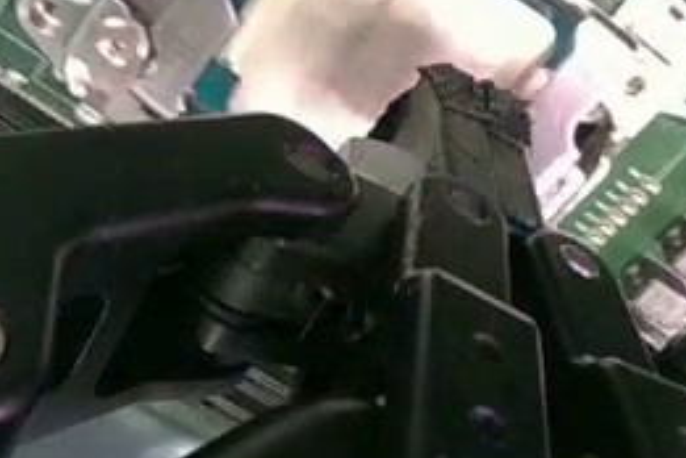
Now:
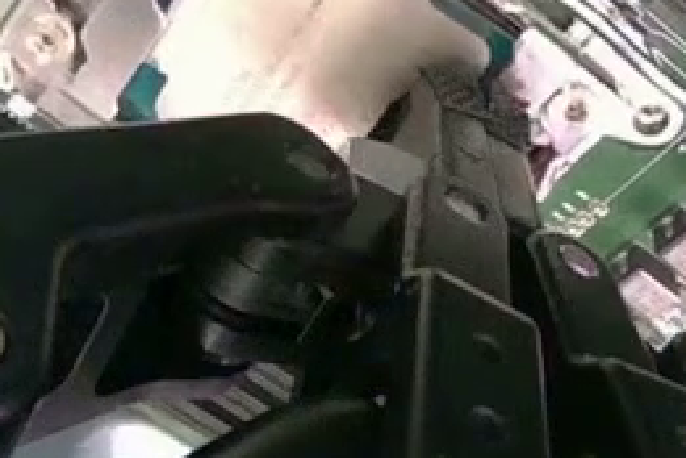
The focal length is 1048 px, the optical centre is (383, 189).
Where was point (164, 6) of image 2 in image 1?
[236, 4]
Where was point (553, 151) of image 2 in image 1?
[611, 128]
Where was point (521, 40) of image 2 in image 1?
[579, 22]
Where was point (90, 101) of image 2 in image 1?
[158, 103]
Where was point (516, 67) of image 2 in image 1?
[577, 48]
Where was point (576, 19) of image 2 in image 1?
[629, 0]
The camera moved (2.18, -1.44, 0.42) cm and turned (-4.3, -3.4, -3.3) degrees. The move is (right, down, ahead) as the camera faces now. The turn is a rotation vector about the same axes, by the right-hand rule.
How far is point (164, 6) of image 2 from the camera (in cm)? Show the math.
Same point in image 1: (236, 4)
Lens distortion: small
Without the rotation = (236, 4) rotated by (4.3, 3.4, 3.3) degrees = (310, -83)
Disparity in x = 310 − 164 = 146 px
Pixels from centre = 310 − 383 = -73 px
Depth = (focal length × move right − pixels from centre × move ahead) ÷ disparity = (1048 × 2.18 − (-73) × 0.42) ÷ 146 = (2284.64 − (-30.66)) ÷ 146 = 2315.3 ÷ 146 = 15.9 cm
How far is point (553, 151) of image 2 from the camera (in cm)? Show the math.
Same point in image 1: (611, 128)
Lens distortion: small
Without the rotation = (611, 128) rotated by (4.3, 3.4, 3.3) degrees = (684, 62)
Disparity in x = 684 − 553 = 131 px
Pixels from centre = 684 − 383 = 301 px
Depth = (focal length × move right − pixels from centre × move ahead) ÷ disparity = (1048 × 2.18 − 301 × 0.42) ÷ 131 = (2284.64 − 126.42) ÷ 131 = 2158.22 ÷ 131 = 16.5 cm
